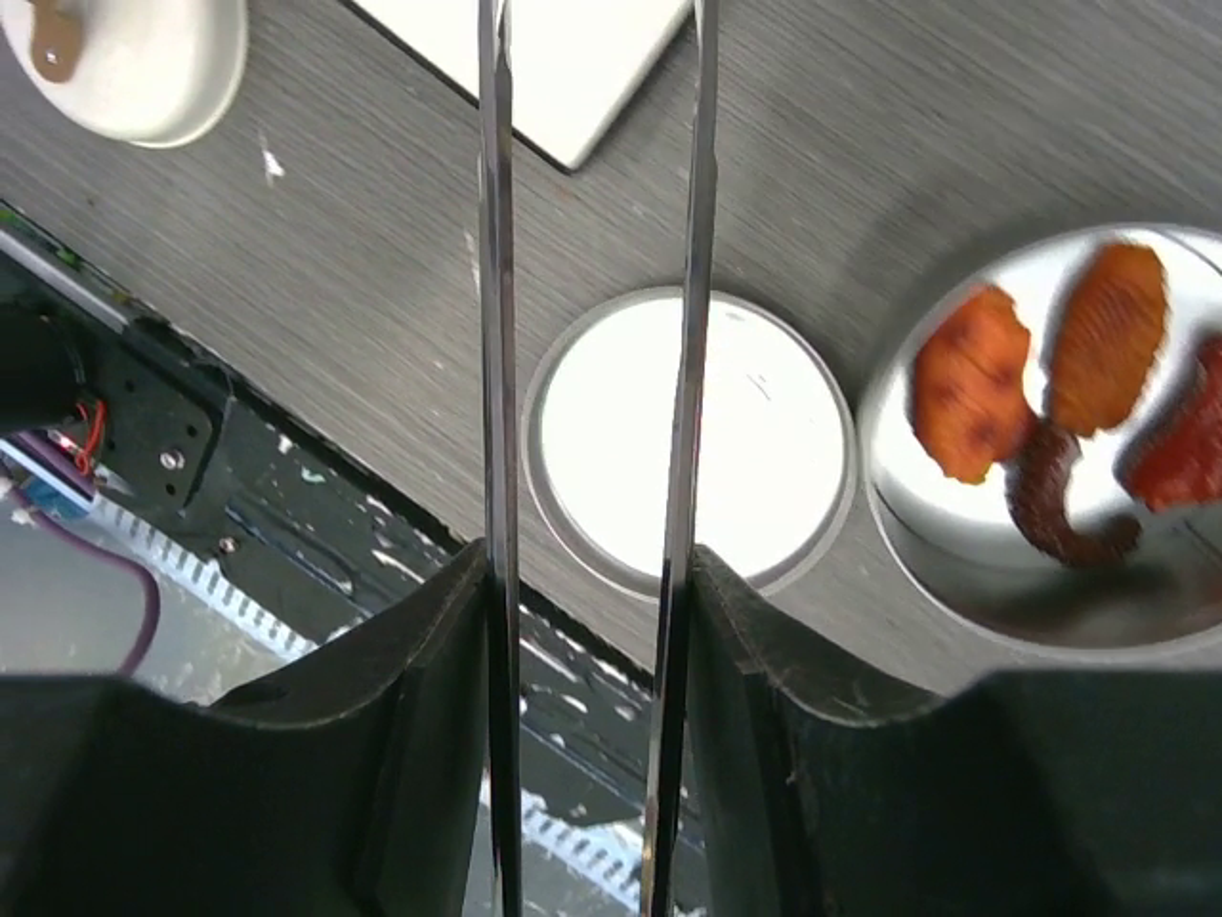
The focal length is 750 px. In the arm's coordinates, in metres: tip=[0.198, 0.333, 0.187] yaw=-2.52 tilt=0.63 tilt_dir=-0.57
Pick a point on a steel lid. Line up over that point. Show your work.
Steel lid: at (768, 444)
Going straight down, the gripper lands at: (704, 391)
Gap right in the image ~ 0.026 m
Gap up in the image ~ -0.021 m
Image right, in the arm's axes = (cos(yaw), sin(yaw)) = (cos(-2.52), sin(-2.52)) = (-0.813, -0.582)
Image up, in the arm's axes = (-sin(yaw), cos(yaw)) = (0.582, -0.813)
Move = gap right * image right + gap up * image up = 0.026 * (-0.813, -0.582) + (-0.021) * (0.582, -0.813) = (-0.033, 0.002) m
Target = tip + move = (0.198, 0.333) + (-0.033, 0.002) = (0.165, 0.335) m
Length of the move = sqrt((-0.033)**2 + 0.002**2) = 0.033 m
Lined up before the move (within 0.02 m)? 0.033 >= 0.02, so no
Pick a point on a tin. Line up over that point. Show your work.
Tin: at (919, 553)
Going straight down, the gripper lands at: (704, 391)
Gap right in the image ~ 0.089 m
Gap up in the image ~ -0.060 m
Image right, in the arm's axes = (cos(yaw), sin(yaw)) = (cos(-2.52), sin(-2.52)) = (-0.813, -0.582)
Image up, in the arm's axes = (-sin(yaw), cos(yaw)) = (0.582, -0.813)
Move = gap right * image right + gap up * image up = 0.089 * (-0.813, -0.582) + (-0.060) * (0.582, -0.813) = (-0.107, -0.003) m
Target = tip + move = (0.198, 0.333) + (-0.107, -0.003) = (0.091, 0.330) m
Length of the move = sqrt((-0.107)**2 + (-0.003)**2) = 0.107 m
Lined up before the move (within 0.02 m)? 0.107 >= 0.02, so no
